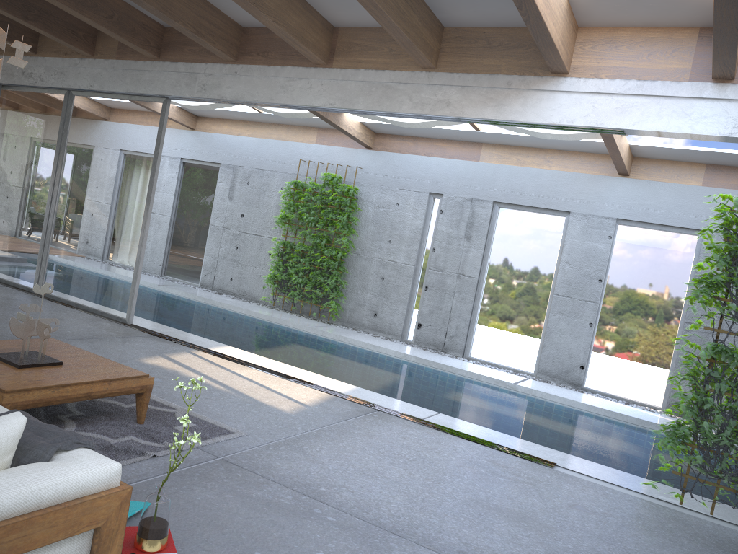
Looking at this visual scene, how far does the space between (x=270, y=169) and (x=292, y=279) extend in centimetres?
225

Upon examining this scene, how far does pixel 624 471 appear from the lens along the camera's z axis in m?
5.67

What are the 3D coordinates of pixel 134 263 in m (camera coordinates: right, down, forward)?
(-2.82, -0.16, 7.69)

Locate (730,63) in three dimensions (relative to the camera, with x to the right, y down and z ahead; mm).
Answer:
(2459, -1454, 4349)

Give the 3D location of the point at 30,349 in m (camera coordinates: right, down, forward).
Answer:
(-2.32, 0.50, 4.38)

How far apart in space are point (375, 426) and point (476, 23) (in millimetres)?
3535

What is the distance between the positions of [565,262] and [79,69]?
23.2 feet

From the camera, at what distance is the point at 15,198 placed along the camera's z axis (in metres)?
8.88

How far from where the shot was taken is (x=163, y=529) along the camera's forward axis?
2.65 m

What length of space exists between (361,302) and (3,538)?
8.95 m

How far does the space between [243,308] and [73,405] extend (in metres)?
6.47

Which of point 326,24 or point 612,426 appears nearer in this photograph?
point 326,24

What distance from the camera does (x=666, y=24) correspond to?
15.7 feet

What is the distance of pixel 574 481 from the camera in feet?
16.1

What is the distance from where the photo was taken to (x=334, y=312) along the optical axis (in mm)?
10975

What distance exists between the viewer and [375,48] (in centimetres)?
602

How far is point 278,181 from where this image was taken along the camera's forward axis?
11854 mm

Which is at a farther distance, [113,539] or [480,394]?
[480,394]

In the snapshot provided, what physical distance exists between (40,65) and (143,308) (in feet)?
11.7

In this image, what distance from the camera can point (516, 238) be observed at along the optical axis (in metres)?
9.73

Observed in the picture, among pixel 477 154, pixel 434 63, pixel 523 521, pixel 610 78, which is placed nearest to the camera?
pixel 523 521

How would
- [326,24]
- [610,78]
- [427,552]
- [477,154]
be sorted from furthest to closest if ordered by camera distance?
[477,154] > [326,24] > [610,78] > [427,552]

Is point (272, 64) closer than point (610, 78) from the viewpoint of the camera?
No
